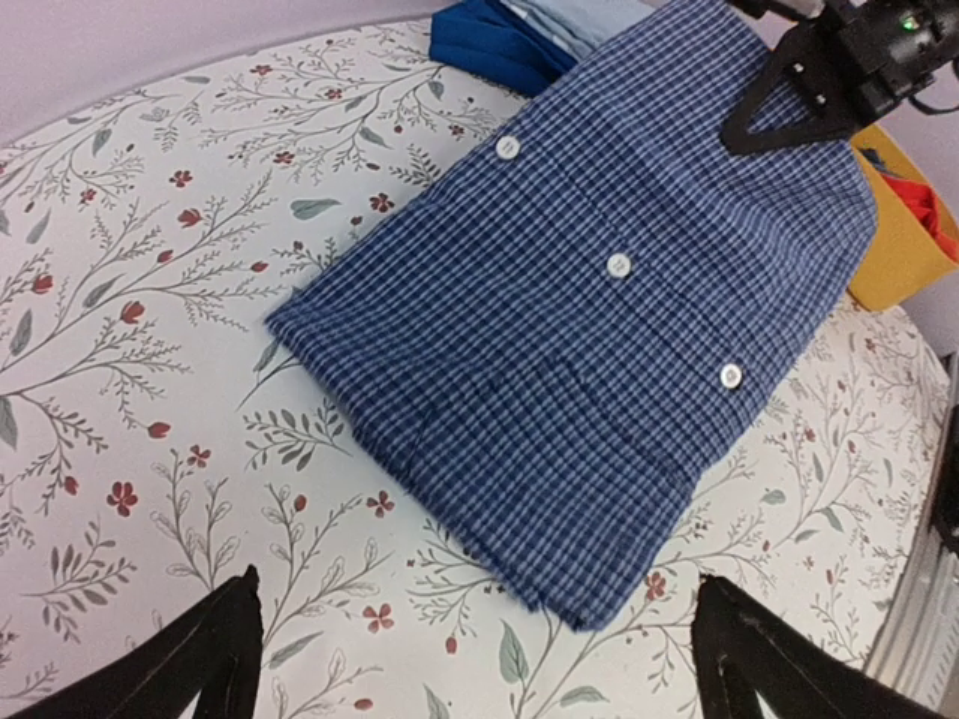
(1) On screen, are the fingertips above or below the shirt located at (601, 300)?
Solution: below
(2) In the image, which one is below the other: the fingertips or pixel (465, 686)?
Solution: pixel (465, 686)
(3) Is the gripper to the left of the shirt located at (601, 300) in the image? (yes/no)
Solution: yes
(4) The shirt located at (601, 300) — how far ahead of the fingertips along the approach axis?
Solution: 17.0 cm
